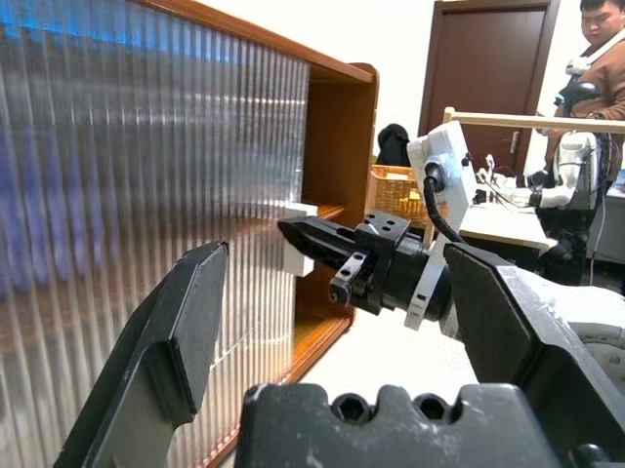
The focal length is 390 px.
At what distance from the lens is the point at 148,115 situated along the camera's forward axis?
19.0cm

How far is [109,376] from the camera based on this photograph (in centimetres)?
6.5

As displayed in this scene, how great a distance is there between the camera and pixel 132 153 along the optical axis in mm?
186

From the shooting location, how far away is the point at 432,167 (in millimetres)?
255

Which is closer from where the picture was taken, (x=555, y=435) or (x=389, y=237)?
(x=555, y=435)

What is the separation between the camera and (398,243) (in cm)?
26.4

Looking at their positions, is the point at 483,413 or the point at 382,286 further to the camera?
the point at 382,286

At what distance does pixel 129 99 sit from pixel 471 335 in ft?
0.573

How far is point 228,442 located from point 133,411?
257 millimetres

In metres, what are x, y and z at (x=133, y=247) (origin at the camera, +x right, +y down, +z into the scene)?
(-0.091, 0.007, 0.194)

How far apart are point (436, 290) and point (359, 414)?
20.0cm

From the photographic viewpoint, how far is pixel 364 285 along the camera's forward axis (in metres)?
0.272

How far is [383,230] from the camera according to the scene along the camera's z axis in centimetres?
27.0

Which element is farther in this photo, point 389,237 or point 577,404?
point 389,237

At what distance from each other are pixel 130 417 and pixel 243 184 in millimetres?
211

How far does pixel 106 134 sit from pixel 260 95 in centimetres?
11.8

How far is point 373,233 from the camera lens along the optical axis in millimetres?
264

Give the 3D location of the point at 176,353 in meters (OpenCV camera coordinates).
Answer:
(-0.025, 0.022, 0.070)

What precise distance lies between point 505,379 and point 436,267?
0.566 feet

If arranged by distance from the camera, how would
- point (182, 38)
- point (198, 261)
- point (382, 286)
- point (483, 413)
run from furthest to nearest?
point (382, 286) > point (182, 38) > point (198, 261) > point (483, 413)

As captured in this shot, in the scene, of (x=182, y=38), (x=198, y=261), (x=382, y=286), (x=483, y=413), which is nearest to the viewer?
(x=483, y=413)

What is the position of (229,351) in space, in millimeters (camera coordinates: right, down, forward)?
(-61, 86, 280)

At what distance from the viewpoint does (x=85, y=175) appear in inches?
6.55
